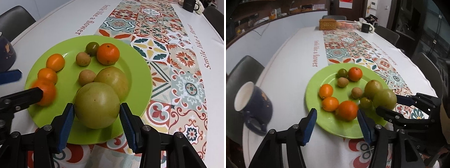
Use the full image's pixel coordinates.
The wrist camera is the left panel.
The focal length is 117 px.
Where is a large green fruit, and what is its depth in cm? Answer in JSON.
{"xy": [97, 104], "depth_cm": 9.8}
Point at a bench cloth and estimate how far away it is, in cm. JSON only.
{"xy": [61, 19], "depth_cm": 38.9}
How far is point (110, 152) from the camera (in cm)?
12.7
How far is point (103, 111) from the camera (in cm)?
9.8
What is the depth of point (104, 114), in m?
0.099
